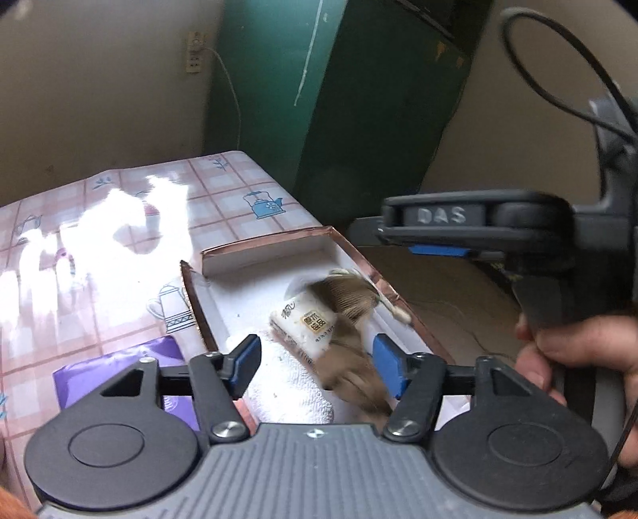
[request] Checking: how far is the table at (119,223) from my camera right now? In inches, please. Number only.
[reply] 12
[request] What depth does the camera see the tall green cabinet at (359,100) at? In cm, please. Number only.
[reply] 64
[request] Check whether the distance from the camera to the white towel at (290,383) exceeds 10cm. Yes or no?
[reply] yes
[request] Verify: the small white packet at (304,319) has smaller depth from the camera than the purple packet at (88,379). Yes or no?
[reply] no
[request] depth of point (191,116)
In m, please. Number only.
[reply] 0.89
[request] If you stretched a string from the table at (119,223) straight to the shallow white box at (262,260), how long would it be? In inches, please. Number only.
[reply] 8
